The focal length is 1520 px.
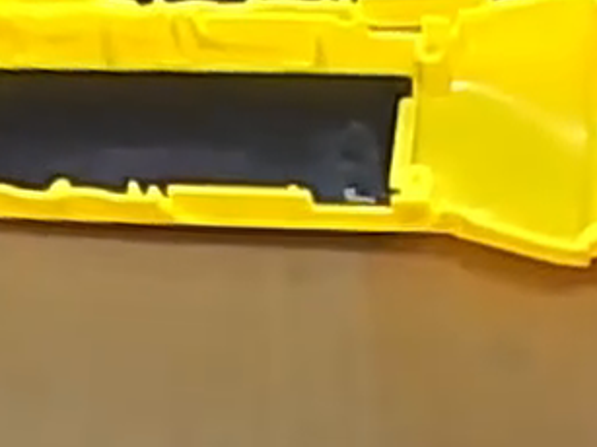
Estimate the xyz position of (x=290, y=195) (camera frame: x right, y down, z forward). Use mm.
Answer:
(-1, -5, 264)

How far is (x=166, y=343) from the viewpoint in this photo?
0.912ft

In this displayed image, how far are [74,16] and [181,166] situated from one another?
4.0 cm

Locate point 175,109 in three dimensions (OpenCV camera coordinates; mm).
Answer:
(-26, -24, 321)

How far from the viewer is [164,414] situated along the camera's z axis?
27.4cm

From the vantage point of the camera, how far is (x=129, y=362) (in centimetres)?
27.8

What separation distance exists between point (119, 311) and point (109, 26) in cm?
5.5

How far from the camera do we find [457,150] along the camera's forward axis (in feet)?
0.909

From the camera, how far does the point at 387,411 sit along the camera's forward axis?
272 millimetres

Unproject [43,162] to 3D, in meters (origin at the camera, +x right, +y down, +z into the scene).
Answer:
(-0.051, -0.012, 0.305)

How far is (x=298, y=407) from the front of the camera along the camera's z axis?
10.77 inches

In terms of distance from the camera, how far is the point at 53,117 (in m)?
0.312

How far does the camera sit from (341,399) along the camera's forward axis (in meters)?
0.274

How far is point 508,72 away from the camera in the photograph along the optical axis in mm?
279
